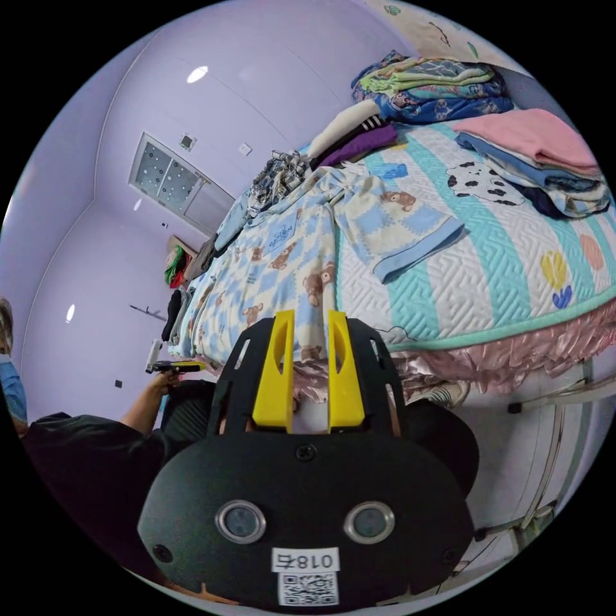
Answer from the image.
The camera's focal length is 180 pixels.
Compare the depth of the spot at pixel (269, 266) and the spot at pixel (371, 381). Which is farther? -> spot at pixel (269, 266)
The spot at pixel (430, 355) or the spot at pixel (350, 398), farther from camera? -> spot at pixel (430, 355)
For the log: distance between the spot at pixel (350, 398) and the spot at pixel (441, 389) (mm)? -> 609
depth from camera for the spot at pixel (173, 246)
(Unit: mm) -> 2217
